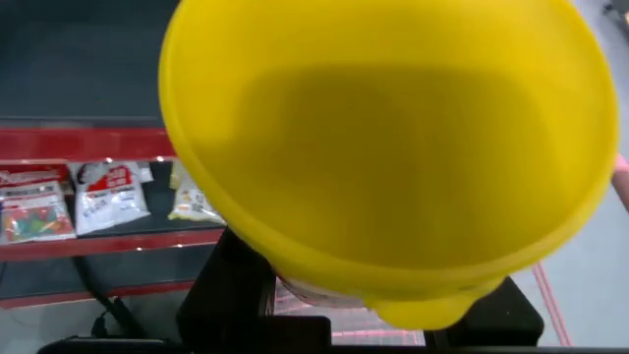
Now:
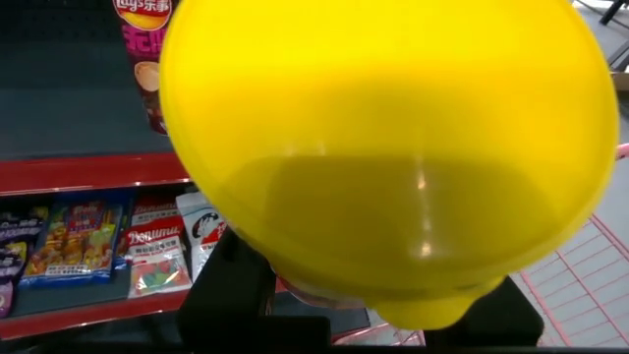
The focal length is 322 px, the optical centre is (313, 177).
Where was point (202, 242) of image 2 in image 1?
[87, 189]
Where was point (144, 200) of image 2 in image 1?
hidden
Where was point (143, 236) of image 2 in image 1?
[15, 177]
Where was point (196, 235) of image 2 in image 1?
[79, 181]
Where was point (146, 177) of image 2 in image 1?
out of view
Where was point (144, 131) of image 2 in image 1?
out of view
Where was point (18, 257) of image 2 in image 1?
out of view
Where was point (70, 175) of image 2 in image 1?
out of view
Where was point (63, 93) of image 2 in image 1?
out of view
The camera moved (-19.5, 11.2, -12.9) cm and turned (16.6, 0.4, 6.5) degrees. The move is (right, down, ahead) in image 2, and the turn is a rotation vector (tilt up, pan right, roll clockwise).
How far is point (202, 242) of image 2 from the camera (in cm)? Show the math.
Same point in image 1: (87, 189)
Lens distortion: small
Without the rotation = (87, 189) rotated by (-16.6, -0.4, -6.5) degrees = (77, 315)
Shift in x = 77 - 202 = -125 px
Pixels from centre = 77 - 313 = -236 px
Depth = (focal length * move right - pixels from centre * move ahead) / shift = (322 * (-19.5) - (-236) * (-12.9)) / (-125) = (-6279 - 3044.4) / (-125) = -9323.4 / (-125) = 74.6 cm
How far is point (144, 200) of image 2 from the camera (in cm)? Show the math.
Same point in image 1: hidden, so can't triangulate
Depth: about 81.8 cm
